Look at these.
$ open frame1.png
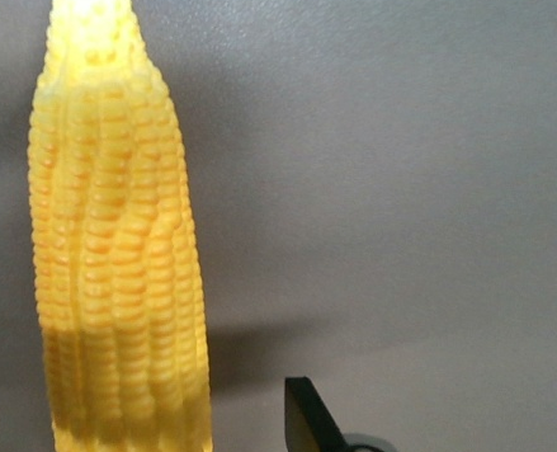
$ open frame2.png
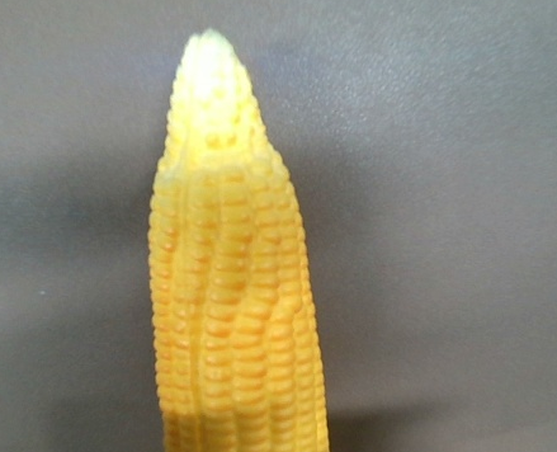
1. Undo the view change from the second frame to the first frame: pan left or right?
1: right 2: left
2
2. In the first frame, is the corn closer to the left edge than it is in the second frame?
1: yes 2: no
1
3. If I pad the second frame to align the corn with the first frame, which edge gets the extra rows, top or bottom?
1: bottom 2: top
1
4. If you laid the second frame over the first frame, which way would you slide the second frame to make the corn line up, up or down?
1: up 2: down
1
